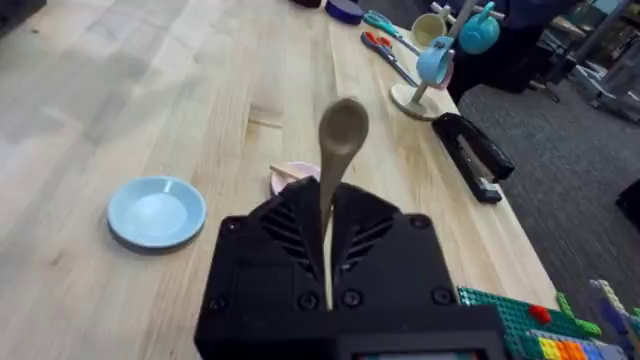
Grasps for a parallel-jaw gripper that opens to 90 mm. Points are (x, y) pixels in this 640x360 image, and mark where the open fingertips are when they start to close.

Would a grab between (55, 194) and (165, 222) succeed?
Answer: No

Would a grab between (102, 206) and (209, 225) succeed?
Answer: Yes

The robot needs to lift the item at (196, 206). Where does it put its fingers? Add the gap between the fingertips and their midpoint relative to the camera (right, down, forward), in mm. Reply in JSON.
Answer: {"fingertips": [[100, 211], [210, 219]], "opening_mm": 90, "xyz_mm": [-148, 36, 327]}

